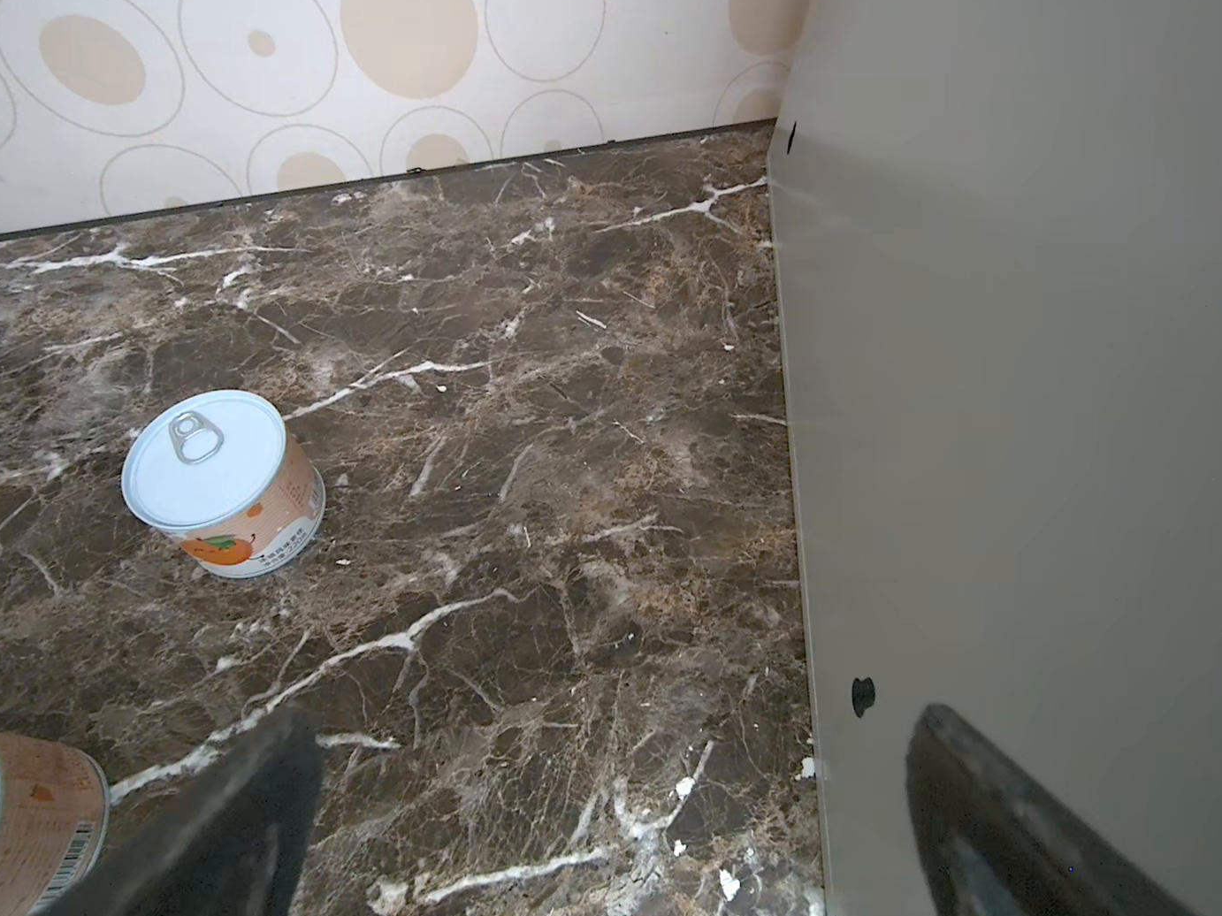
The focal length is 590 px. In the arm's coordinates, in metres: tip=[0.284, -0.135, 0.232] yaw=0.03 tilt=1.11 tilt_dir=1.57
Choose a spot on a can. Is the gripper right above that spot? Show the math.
Can: at (220, 477)
Going straight down, the gripper lands at: (579, 834)
Error right in the picture ~ -0.183 m
Error up in the picture ~ 0.138 m
Picture right, in the arm's axes = (cos(yaw), sin(yaw)) = (cos(0.03), sin(0.03)) = (1.000, 0.030)
Picture up, in the arm's axes = (-sin(yaw), cos(yaw)) = (-0.030, 1.000)
Move = error right * picture right + error up * picture up = -0.183 * (1.000, 0.030) + 0.138 * (-0.030, 1.000) = (-0.187, 0.133) m
Goal = tip + move = (0.284, -0.135) + (-0.187, 0.133) = (0.097, -0.002) m
Distance to move = sqrt((-0.187)**2 + 0.133**2) = 0.229 m
Lined up (within 0.02 m)? 0.229 >= 0.02, so no
